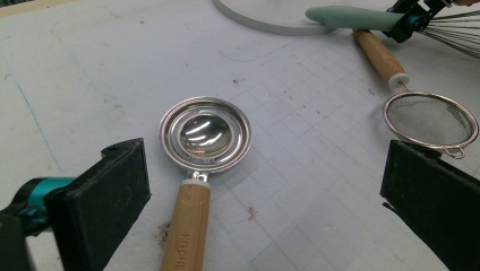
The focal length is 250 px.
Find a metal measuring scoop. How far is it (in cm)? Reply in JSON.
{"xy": [204, 130], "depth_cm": 20.1}
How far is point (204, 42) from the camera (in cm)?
29.2
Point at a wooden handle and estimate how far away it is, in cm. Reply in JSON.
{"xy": [183, 251], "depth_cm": 14.1}
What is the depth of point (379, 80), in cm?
27.7
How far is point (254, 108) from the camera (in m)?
0.235
